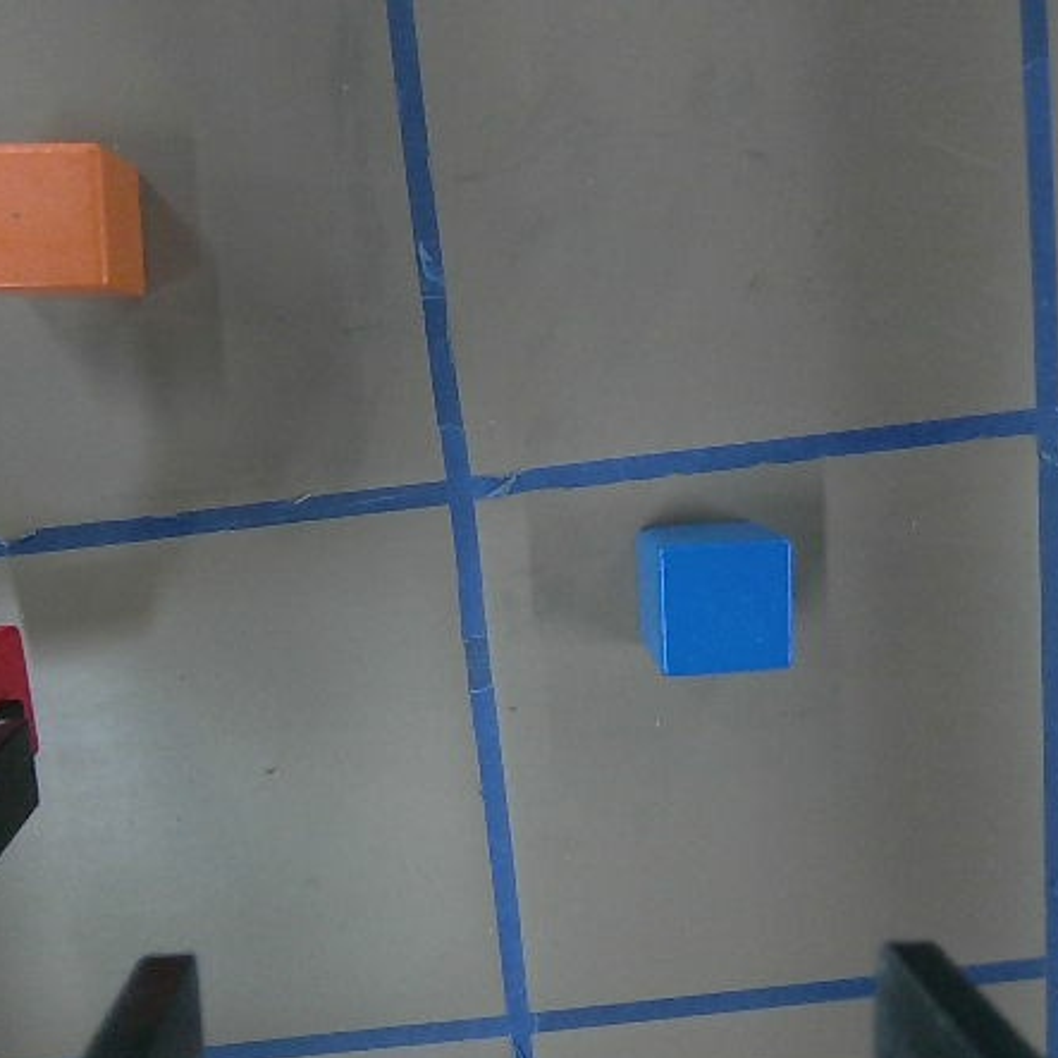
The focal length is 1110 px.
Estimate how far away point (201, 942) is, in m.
0.488
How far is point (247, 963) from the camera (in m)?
0.489
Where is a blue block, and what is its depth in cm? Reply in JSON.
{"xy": [717, 583], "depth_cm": 40.5}
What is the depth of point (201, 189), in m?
0.431
